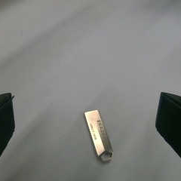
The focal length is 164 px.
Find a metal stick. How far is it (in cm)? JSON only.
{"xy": [99, 135], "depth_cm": 12.4}
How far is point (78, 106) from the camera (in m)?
0.14
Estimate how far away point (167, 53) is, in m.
0.18
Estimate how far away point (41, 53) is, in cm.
16.3
